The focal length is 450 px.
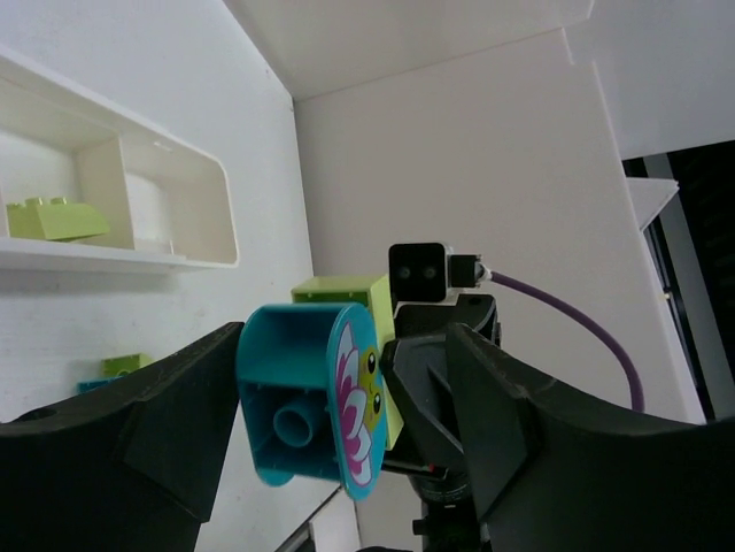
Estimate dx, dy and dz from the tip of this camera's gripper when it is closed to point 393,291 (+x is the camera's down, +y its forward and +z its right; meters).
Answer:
(-0.010, 0.165, 0.022)

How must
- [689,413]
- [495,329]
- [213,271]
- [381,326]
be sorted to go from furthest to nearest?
1. [689,413]
2. [213,271]
3. [495,329]
4. [381,326]

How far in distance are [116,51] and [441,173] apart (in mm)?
546

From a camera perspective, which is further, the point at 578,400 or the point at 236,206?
the point at 236,206

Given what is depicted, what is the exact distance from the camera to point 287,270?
662 mm

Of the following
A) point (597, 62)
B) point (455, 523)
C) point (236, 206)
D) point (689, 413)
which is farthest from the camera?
point (597, 62)

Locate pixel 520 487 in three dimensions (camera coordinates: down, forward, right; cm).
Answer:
(3.7, 8.1, 2.7)

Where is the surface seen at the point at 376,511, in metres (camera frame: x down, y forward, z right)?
(0.382, 0.747, 0.011)

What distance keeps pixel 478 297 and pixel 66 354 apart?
256mm

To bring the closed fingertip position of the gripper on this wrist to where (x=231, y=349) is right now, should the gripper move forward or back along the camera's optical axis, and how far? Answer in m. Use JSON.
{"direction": "back", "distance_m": 0.022}

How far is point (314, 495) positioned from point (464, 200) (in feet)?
1.72

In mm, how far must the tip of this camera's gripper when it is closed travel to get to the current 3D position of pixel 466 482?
202

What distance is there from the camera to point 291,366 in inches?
4.93

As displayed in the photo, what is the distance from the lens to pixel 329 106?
0.87m

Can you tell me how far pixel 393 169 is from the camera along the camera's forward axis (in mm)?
823

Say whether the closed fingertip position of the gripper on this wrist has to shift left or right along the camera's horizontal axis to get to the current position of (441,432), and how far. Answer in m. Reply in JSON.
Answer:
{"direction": "right", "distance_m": 0.036}

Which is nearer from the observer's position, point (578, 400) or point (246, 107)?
point (578, 400)

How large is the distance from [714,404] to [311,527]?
3.42 metres

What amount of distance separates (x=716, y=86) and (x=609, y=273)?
0.64m

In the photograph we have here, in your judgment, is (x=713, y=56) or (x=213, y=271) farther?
(x=713, y=56)

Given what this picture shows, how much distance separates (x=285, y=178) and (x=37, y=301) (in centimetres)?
49.6

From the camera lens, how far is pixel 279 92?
2.552 feet

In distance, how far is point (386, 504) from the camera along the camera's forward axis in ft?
2.44

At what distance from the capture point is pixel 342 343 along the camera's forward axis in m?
0.13

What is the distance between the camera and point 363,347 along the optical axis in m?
0.14

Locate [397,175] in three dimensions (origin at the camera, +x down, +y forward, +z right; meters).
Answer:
(-0.195, 0.819, 0.051)

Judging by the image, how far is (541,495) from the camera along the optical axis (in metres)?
0.07
